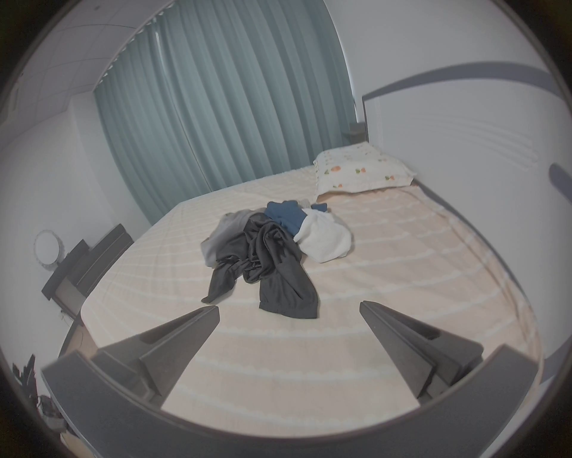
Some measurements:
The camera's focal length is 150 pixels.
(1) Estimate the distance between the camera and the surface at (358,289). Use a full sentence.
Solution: The image puts the surface at (358,289) at a depth of 297 mm.
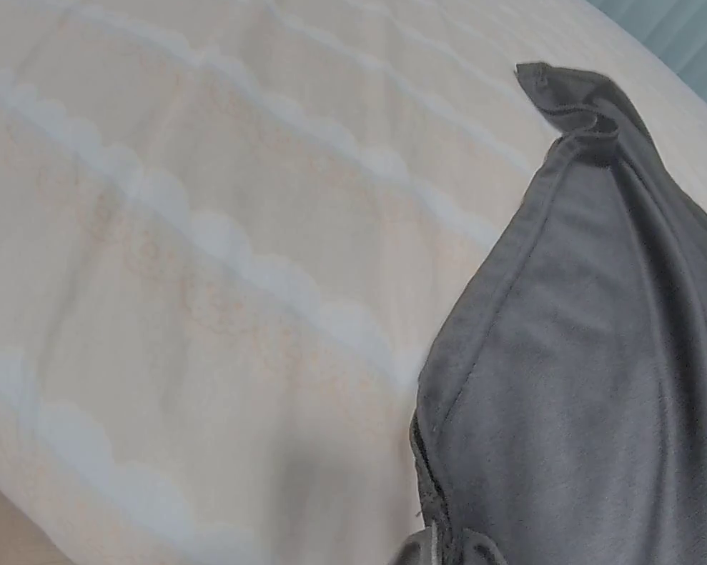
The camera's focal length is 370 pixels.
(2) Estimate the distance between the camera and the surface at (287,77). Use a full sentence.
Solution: The image puts the surface at (287,77) at a depth of 186 mm.
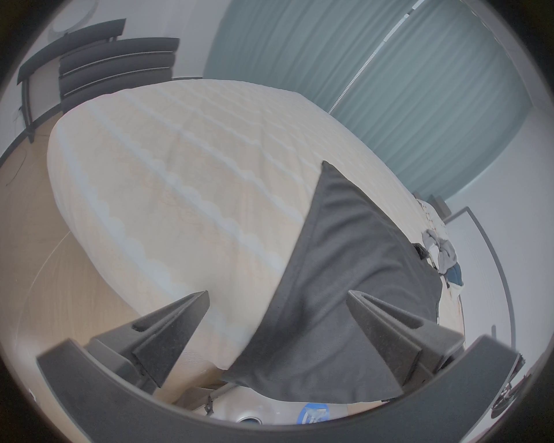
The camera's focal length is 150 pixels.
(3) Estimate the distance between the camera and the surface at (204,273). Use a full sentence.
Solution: The image puts the surface at (204,273) at a depth of 113 mm.
